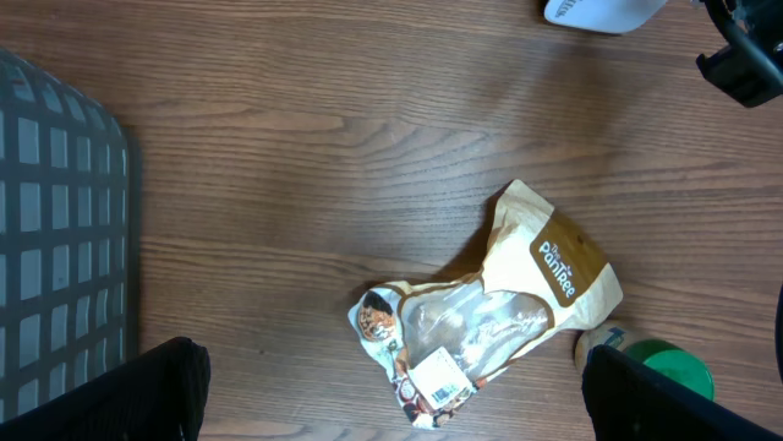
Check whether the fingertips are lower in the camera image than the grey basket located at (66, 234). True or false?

True.

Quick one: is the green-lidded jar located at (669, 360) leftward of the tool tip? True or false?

false

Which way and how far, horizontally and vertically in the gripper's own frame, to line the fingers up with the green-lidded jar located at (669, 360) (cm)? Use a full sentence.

To center the green-lidded jar located at (669, 360) on the tool axis, the gripper moves 20.7 cm to the right and 15.1 cm down.

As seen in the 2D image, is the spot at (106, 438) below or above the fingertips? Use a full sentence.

In the 2D image, the spot at (106, 438) is below the fingertips.

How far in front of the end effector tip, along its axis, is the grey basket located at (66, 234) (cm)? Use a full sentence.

Along where the gripper points, the separation between its tips and the grey basket located at (66, 234) is 13.8 cm.

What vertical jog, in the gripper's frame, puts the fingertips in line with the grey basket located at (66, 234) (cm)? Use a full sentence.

For the arm to point straight at the grey basket located at (66, 234), its up/down shift in the tool frame is 3.9 cm down.

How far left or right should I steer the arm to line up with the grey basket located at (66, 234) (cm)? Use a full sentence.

The side offset from the fingertips to the grey basket located at (66, 234) works out to 19.6 cm to the left.

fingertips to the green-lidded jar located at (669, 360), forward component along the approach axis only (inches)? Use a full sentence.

The forward distance from the fingertips along the gripper's pointing direction to the green-lidded jar located at (669, 360) is 5.8 in.

